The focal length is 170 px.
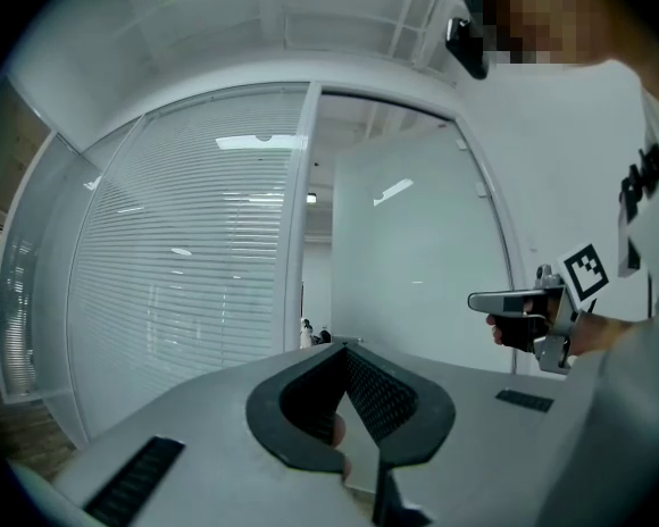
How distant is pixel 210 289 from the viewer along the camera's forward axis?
0.43 metres

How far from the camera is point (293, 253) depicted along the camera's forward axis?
0.44 metres

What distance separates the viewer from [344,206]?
3.237ft

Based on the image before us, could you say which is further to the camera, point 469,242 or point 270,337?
point 469,242

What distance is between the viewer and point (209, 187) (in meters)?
0.49

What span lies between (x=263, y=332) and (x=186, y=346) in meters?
0.25

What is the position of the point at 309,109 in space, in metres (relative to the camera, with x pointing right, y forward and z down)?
(-0.094, 0.594, -0.668)

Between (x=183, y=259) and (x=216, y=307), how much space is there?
18.8 centimetres

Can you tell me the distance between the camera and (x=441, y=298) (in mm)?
586

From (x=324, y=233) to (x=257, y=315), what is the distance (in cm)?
383.3

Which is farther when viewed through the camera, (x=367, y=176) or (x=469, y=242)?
(x=367, y=176)

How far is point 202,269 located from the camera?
43.6 centimetres

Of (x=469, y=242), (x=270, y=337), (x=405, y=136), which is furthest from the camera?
(x=405, y=136)

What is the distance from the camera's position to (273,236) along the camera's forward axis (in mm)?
463

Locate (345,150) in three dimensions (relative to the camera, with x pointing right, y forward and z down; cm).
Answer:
(11.1, 108.8, -80.8)

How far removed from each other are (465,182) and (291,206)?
77.7cm

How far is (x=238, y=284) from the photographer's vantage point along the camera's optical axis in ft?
1.42

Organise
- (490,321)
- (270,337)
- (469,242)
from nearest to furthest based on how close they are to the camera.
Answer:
(490,321)
(270,337)
(469,242)

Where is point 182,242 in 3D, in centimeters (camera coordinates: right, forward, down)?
(-46.1, 44.7, -6.4)

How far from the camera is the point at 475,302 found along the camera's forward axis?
7.87 inches

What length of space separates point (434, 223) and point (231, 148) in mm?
876

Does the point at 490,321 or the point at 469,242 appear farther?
the point at 469,242

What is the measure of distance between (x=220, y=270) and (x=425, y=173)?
0.93 metres
